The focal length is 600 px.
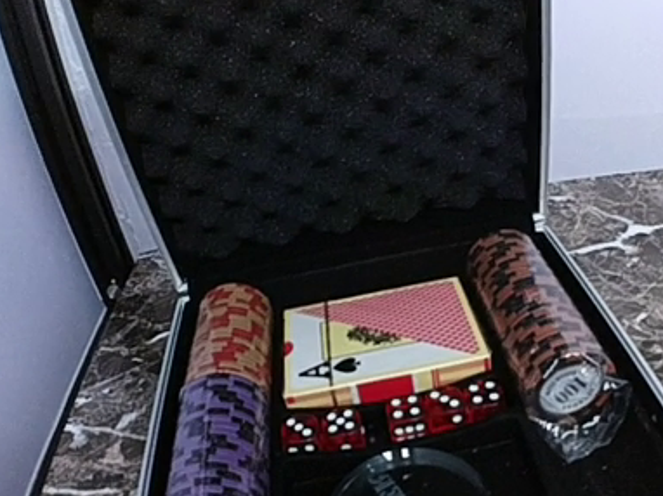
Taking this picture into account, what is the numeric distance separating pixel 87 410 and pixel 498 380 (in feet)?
0.723

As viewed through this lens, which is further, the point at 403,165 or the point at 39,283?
the point at 39,283

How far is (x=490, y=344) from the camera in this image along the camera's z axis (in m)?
0.260

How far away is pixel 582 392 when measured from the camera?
209mm

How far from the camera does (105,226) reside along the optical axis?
44.8 cm

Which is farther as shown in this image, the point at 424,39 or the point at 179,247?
the point at 179,247

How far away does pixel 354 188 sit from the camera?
0.304 meters

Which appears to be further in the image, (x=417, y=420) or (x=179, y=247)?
(x=179, y=247)

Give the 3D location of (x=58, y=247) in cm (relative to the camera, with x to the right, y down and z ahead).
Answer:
(-20.7, -0.5, 42.0)

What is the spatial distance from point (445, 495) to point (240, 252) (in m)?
0.173

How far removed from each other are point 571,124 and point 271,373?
0.318 metres

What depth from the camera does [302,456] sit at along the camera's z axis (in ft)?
0.741

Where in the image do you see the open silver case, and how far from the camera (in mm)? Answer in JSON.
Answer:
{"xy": [644, 385], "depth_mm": 202}

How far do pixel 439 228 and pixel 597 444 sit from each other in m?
0.142

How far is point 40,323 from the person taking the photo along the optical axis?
14.81 inches

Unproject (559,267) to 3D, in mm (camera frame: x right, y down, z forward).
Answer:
(113, 9, 280)

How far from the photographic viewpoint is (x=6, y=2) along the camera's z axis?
1.199 feet

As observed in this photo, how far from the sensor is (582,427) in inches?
8.27
